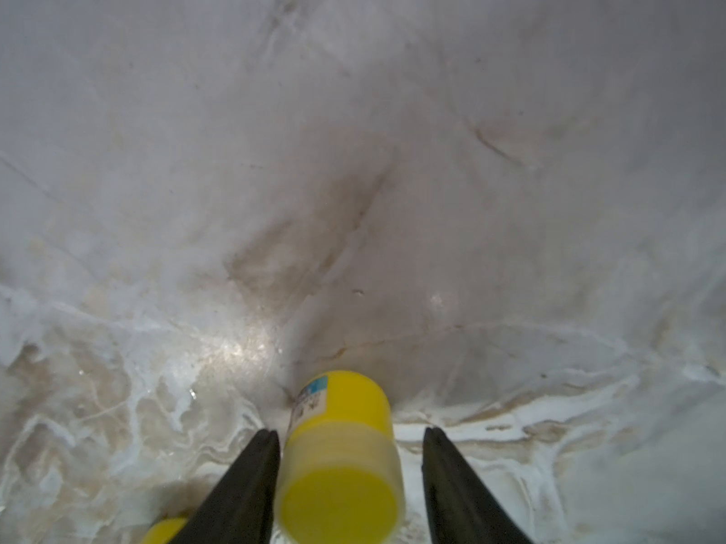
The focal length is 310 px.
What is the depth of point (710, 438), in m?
0.11
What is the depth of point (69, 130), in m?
0.08
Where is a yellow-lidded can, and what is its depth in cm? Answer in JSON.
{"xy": [340, 503], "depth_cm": 7.9}
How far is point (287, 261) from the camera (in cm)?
9.2
